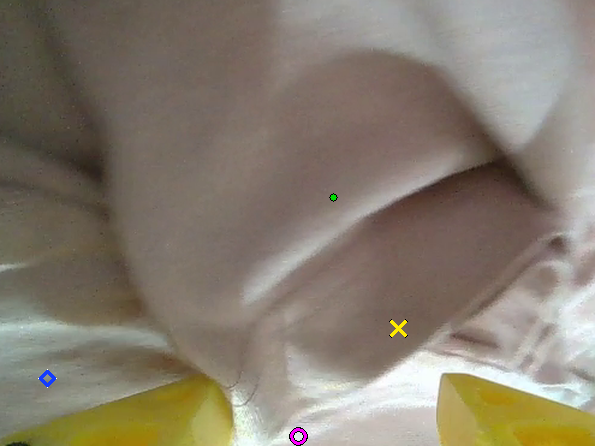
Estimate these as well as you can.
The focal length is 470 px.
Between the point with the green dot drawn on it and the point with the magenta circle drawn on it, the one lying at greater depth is the point with the magenta circle drawn on it.
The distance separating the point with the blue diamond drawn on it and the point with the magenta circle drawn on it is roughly 2.9 inches.
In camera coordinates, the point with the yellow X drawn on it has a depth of 3.7 inches.
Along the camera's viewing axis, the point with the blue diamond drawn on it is 3.0 inches out.
